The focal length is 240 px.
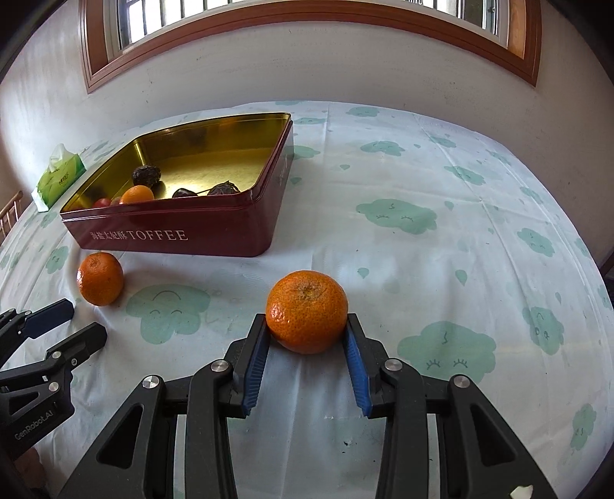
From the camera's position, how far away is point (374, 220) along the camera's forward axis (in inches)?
7.25

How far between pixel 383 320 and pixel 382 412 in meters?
0.07

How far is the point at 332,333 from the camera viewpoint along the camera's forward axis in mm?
103

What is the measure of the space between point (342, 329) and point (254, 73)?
2.163 ft

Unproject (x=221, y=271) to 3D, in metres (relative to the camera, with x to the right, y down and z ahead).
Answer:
(-0.057, 0.007, 0.155)

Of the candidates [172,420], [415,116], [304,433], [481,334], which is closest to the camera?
[172,420]

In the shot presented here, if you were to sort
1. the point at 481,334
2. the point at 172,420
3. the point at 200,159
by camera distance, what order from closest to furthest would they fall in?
the point at 172,420
the point at 481,334
the point at 200,159

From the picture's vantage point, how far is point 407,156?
268 millimetres

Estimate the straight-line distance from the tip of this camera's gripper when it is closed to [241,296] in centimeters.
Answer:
4.5

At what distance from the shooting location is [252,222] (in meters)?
0.14

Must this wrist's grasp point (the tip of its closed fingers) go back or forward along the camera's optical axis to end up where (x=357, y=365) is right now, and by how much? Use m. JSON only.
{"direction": "back", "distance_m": 0.045}

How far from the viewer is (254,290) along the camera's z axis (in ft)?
0.47

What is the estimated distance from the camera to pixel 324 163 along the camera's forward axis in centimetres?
24.6

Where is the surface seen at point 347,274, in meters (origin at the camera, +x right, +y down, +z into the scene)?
(0.027, 0.009, 0.151)

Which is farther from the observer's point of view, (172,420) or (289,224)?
(289,224)

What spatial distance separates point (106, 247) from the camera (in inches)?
6.54

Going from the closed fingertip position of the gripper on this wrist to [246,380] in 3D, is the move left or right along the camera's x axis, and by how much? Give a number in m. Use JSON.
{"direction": "left", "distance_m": 0.021}

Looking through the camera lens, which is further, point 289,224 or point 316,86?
point 316,86

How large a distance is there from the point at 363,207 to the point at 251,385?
165 mm

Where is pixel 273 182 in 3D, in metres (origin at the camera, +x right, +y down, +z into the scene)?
(-0.023, -0.054, 0.158)

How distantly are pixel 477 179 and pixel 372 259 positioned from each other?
0.23 meters

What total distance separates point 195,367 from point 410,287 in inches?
5.49

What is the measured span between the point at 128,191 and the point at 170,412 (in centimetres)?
20.3

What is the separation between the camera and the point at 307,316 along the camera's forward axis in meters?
0.10

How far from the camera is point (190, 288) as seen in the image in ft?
0.48

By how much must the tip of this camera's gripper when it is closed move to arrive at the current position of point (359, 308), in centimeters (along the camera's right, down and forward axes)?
(3.1, -0.8, 0.6)

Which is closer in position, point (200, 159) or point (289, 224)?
point (289, 224)
